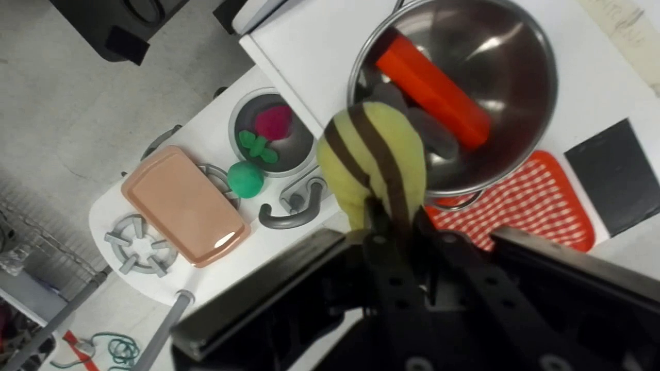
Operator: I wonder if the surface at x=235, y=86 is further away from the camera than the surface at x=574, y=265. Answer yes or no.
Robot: Yes.
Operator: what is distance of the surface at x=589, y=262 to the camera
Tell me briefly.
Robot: Roughly 11.3 centimeters from the viewpoint.
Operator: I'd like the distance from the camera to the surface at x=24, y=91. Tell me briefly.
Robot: 110.4 centimeters, roughly.
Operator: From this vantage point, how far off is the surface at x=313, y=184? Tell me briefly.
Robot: The depth is 67.0 centimeters.
